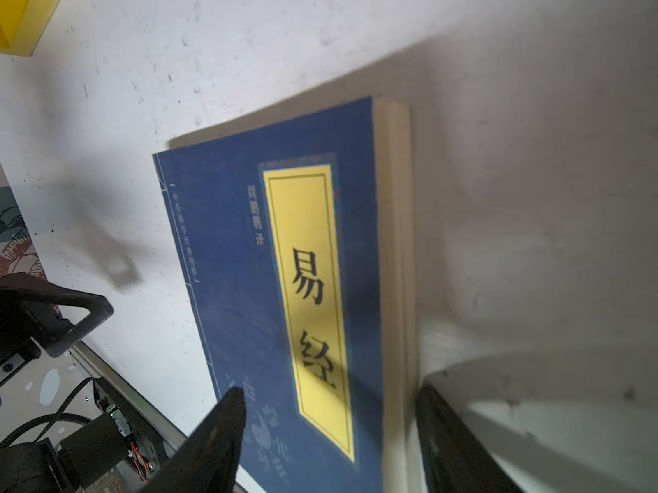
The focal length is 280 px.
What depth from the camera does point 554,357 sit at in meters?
0.070

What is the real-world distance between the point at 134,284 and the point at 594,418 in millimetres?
282

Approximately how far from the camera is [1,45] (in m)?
0.206

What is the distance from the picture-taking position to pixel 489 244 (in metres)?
0.071

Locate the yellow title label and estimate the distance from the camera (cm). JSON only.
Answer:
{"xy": [310, 299], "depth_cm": 9.1}

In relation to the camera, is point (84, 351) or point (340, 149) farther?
point (84, 351)

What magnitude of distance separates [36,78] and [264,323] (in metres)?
0.291

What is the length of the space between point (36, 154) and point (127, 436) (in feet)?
1.094

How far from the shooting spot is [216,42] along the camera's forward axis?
10.1cm

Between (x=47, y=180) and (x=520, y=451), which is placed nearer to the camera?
(x=520, y=451)

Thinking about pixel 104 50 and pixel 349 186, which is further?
pixel 104 50

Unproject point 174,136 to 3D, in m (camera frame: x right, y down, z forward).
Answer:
(-0.075, -0.050, 0.135)

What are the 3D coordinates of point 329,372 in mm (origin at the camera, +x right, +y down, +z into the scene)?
(0, 40, 95)

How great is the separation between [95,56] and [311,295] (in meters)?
0.186

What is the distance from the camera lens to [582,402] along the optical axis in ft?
0.228

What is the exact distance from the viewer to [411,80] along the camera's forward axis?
69mm

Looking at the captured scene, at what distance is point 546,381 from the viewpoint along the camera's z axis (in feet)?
0.240

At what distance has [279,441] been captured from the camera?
5.29 inches
